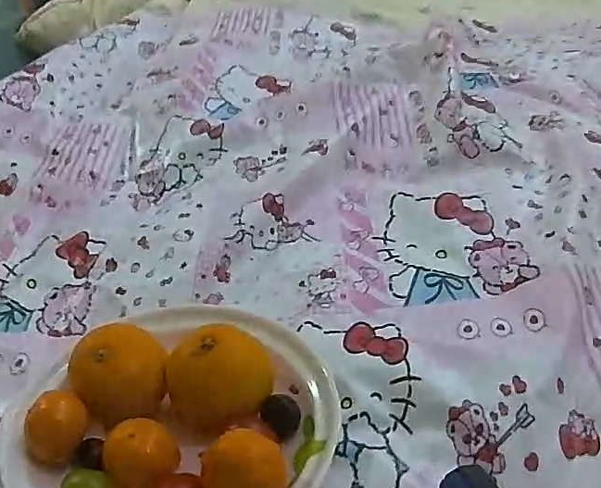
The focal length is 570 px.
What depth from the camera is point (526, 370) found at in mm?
314

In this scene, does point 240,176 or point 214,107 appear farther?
point 214,107

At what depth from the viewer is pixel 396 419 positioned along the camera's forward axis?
315 millimetres

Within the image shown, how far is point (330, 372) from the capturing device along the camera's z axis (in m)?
0.325

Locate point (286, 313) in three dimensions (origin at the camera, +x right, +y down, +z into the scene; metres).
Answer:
(-0.009, 0.047, 0.389)

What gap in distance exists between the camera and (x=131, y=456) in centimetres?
27.5

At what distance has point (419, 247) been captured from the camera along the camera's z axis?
435 millimetres

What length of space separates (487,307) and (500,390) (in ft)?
0.230

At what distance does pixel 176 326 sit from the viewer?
1.248 ft

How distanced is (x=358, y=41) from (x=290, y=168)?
0.385m

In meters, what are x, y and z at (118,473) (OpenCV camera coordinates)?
(-0.095, 0.121, 0.274)

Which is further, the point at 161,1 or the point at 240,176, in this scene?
the point at 161,1

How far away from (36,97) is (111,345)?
1.437 feet

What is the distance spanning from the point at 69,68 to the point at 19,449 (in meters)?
0.549

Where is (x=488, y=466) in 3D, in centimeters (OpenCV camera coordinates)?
(10.6, 11.6, 28.3)

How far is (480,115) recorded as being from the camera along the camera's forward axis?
558 millimetres

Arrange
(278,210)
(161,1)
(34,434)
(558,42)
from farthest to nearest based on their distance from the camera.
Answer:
(161,1), (558,42), (278,210), (34,434)

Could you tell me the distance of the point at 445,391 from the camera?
313 mm

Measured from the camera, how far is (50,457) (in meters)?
0.282

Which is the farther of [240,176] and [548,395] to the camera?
[240,176]

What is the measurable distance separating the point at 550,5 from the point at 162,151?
80.3 cm

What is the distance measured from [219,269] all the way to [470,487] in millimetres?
341

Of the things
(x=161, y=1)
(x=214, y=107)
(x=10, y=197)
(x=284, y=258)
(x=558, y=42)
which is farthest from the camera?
(x=161, y=1)
